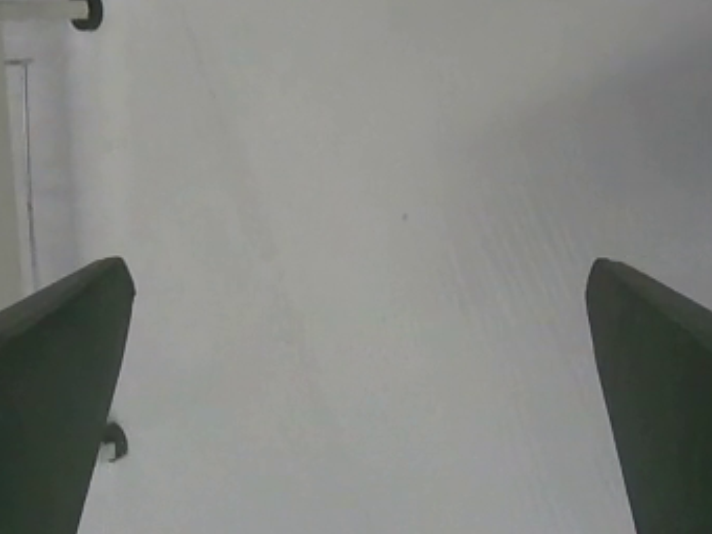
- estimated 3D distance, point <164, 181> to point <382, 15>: 17 centimeters.
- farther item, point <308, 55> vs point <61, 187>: Point <61, 187>.
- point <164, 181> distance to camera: 44 centimeters.
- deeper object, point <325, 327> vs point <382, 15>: Point <325, 327>.
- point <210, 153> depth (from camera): 41 centimeters.
